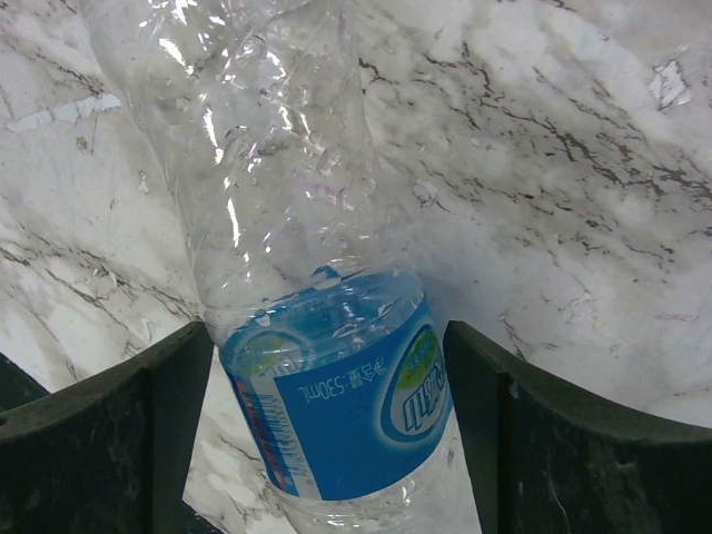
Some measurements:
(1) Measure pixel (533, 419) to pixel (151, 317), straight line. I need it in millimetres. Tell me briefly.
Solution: The vector from pixel (533, 419) to pixel (151, 317) has a length of 177 millimetres.
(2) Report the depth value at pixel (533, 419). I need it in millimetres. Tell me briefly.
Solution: The range from the camera to pixel (533, 419) is 82 millimetres.
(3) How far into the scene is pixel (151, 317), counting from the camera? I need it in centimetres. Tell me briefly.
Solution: From the viewpoint of this photo, pixel (151, 317) is 21.1 centimetres away.
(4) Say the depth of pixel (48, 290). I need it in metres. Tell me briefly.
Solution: Along the camera's viewing axis, pixel (48, 290) is 0.227 metres out.
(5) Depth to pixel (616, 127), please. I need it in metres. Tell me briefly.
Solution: From the viewpoint of this photo, pixel (616, 127) is 0.130 metres away.
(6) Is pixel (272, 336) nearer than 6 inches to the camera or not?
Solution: Yes.
